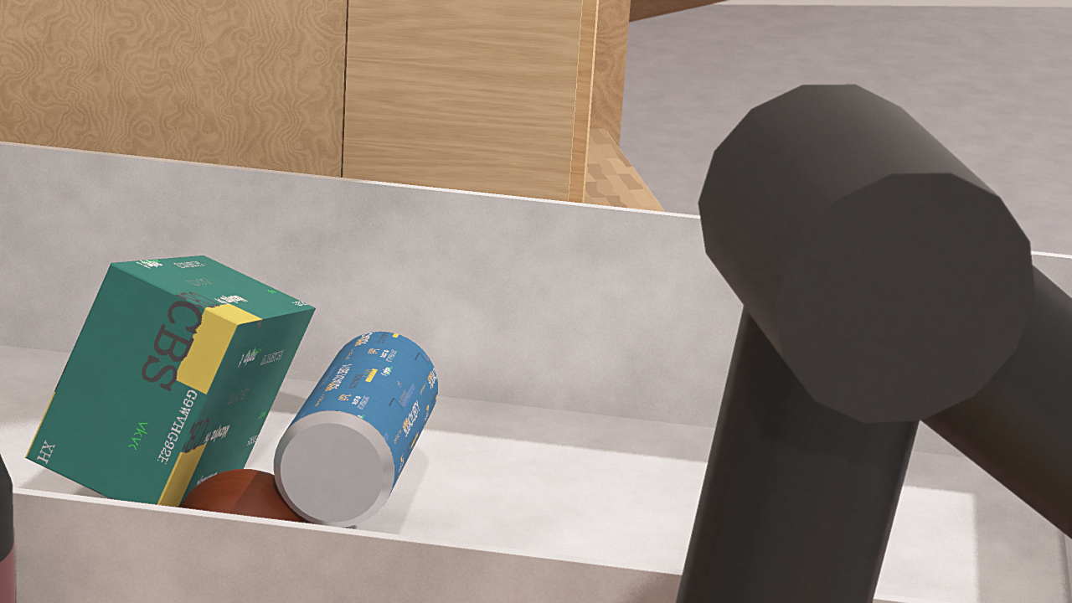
What depth would a depth sensor at the camera report for the box at (168, 378)? Answer in meters. Digits only.
1.1
depth of the can at (356, 430)
Answer in meters. Digits only.
1.1
The spot at pixel (324, 503) closer than the spot at pixel (702, 163)? (yes/no)
Yes
When you look at this photo, can you tell me which of the two, the spot at pixel (885, 222) or the spot at pixel (910, 109), is positioned farther away from the camera that took it?
spot at pixel (910, 109)
Tell me the distance from the viewpoint to the spot at pixel (1032, 225). Answer in meters. Digits only.
4.4
Find the real distance, not the image one, between the spot at pixel (207, 4) and the can at (356, 430). Answer in meters. Digits only.
0.4
